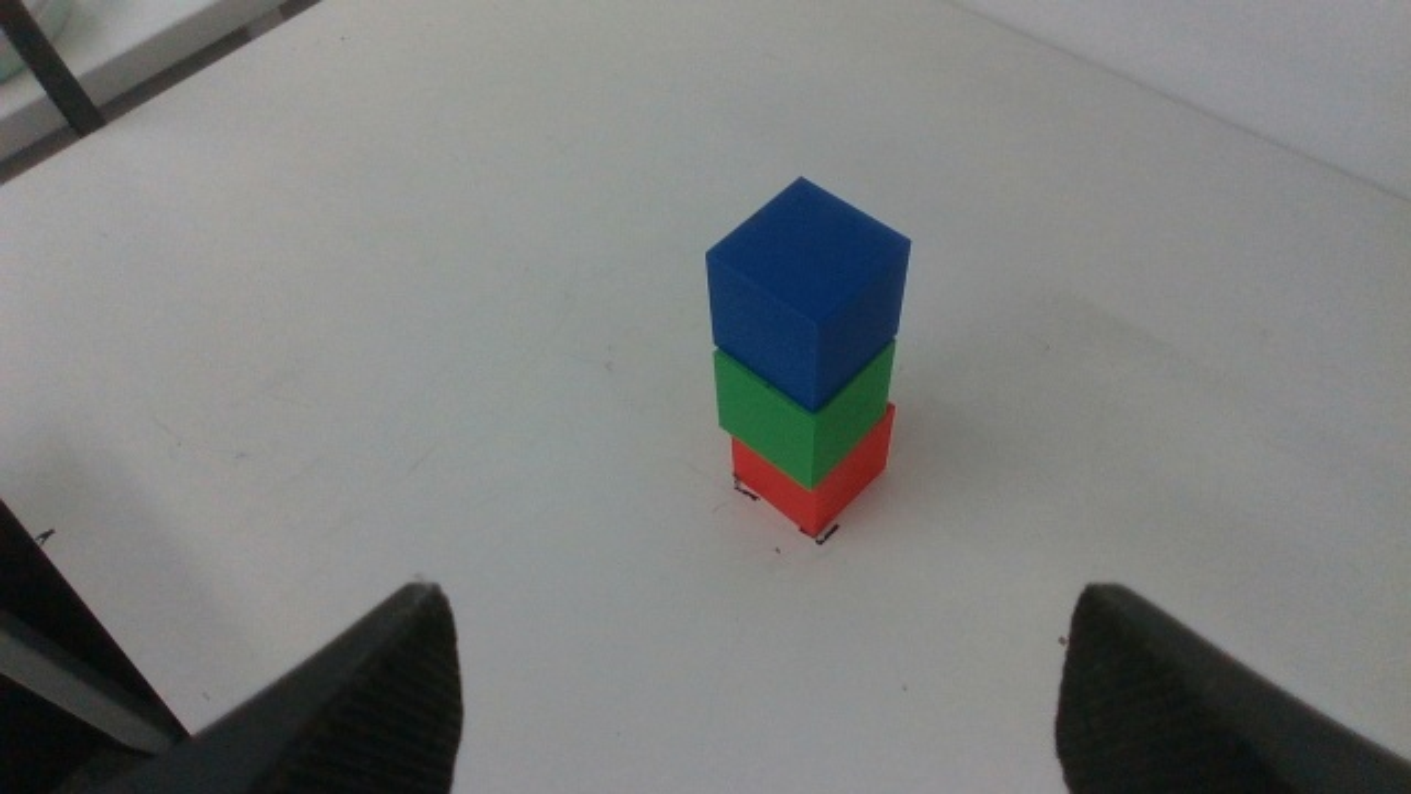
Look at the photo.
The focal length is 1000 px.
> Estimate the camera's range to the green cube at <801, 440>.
Approx. 38.5 centimetres.
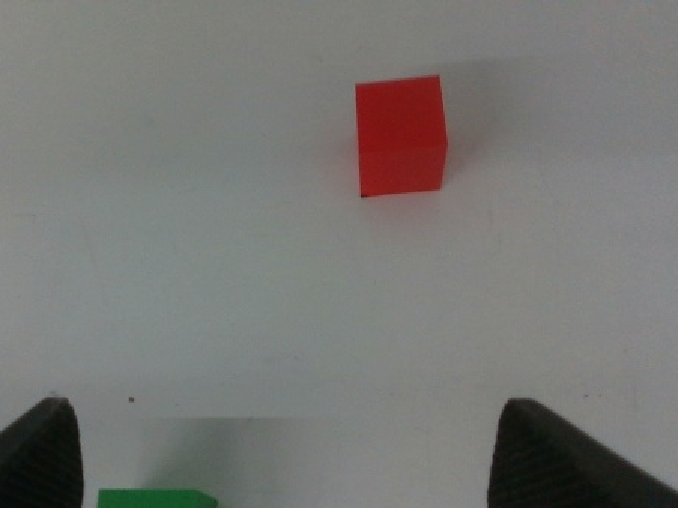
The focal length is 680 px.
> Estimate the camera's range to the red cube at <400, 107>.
Approx. 40.1 centimetres.
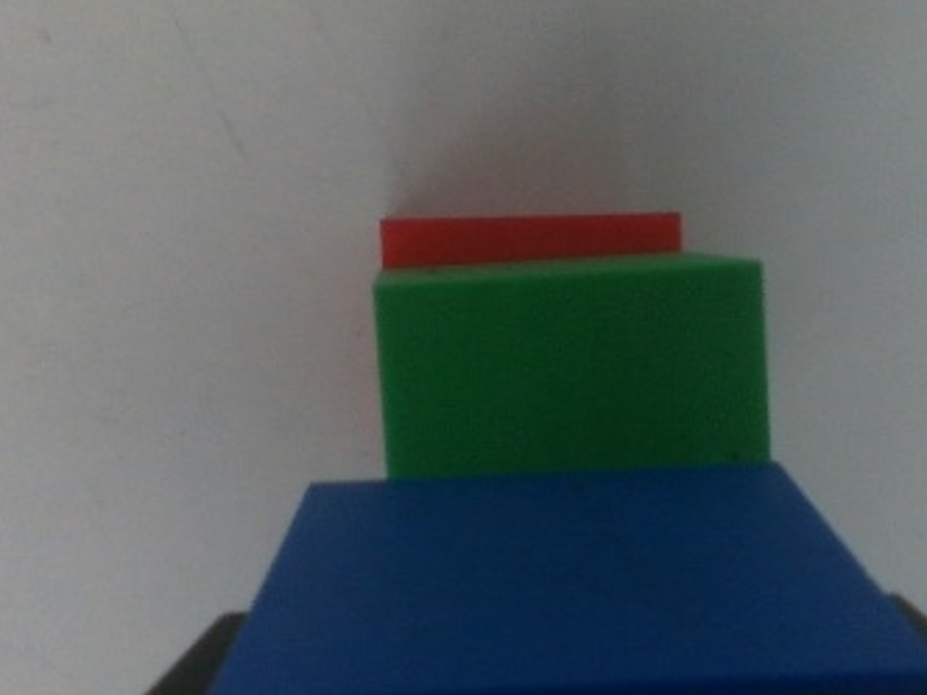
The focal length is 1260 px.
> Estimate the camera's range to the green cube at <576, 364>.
Approx. 16.0 centimetres.
